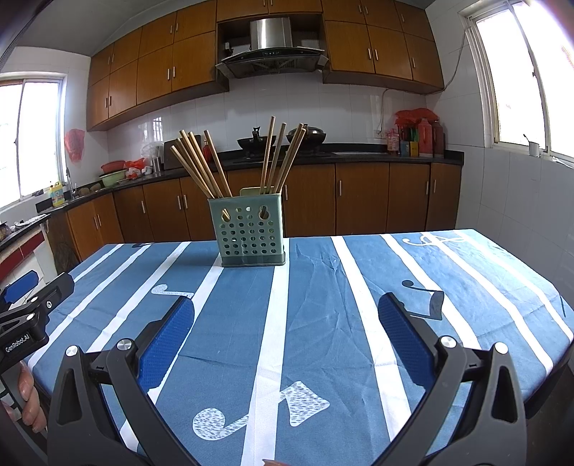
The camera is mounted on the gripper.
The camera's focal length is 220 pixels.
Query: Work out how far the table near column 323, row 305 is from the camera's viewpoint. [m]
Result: 0.315
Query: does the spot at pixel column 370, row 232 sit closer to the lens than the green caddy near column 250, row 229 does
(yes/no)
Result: no
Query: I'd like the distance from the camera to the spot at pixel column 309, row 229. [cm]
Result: 164.8
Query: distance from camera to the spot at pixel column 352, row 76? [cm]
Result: 148.8
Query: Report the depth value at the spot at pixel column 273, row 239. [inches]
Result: 16.4
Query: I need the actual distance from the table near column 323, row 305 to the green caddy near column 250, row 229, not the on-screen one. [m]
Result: 0.189
